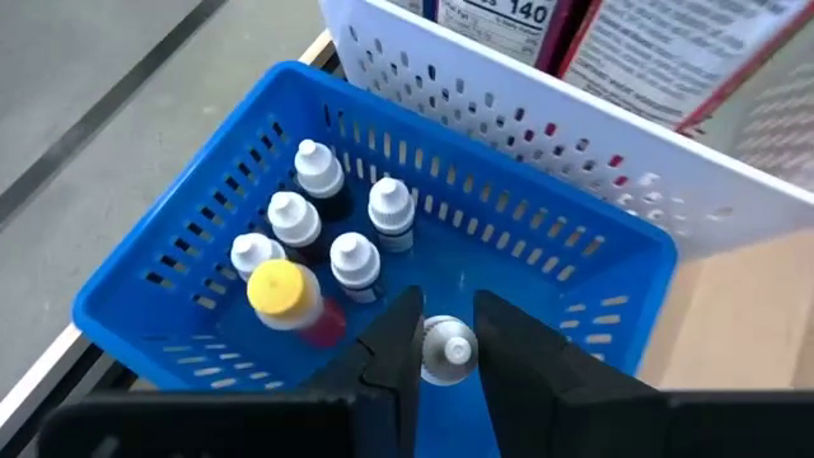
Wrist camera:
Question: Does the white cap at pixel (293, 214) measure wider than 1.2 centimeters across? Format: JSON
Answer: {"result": true}

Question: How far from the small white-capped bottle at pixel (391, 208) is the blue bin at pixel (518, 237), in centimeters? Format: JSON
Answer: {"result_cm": 5.3}

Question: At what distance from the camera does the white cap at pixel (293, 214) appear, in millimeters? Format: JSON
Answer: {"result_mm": 146}

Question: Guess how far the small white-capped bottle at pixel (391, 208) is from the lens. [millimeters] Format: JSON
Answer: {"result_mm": 147}

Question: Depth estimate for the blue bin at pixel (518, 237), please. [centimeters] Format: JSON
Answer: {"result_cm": 16.3}

